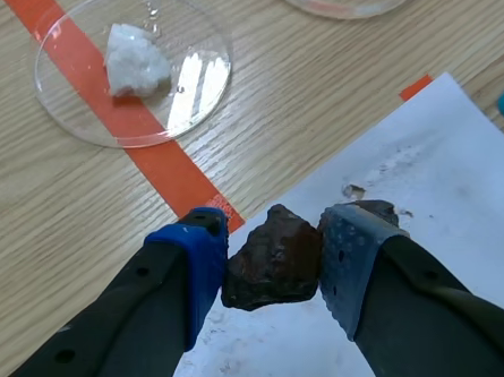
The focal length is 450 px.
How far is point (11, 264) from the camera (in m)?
0.172
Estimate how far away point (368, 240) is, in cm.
10.7
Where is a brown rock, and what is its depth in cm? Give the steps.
Position in the image: (275, 268)
Edge pixels: (267, 304), (284, 208)
Apparent size = sqrt((284 - 267)^2 + (304 - 208)^2) = 97 px
Physical size ≈ 2.9 cm
Distance from the camera = focal length * physical size / apparent size = 450 * 2.9 / 97 = 13.5 cm
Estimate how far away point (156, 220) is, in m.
0.179
